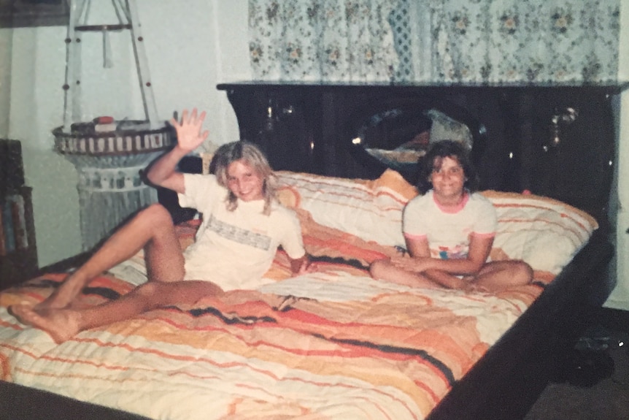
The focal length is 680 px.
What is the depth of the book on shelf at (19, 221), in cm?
296.3
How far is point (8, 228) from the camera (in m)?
2.926
